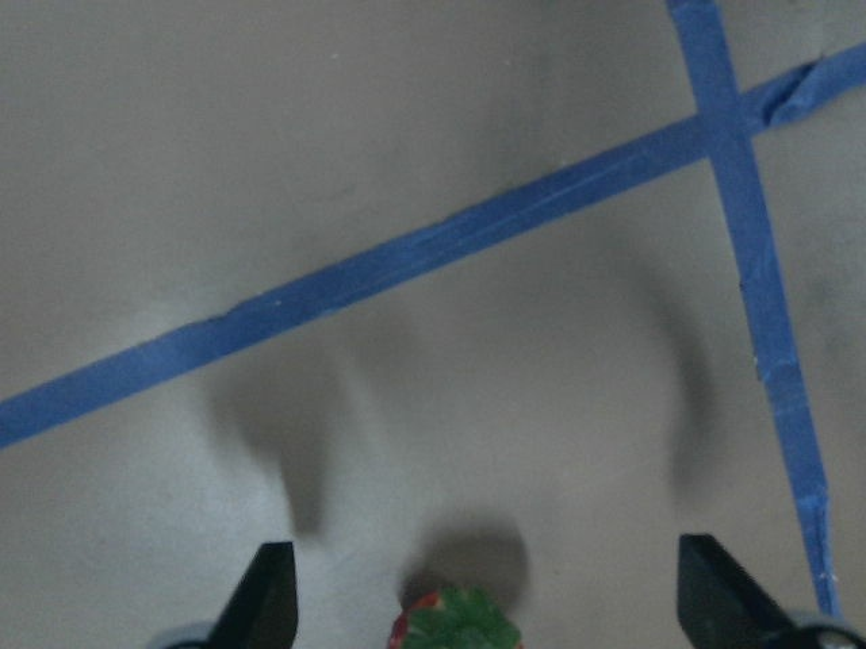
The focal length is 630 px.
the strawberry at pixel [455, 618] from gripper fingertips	1.7 cm.
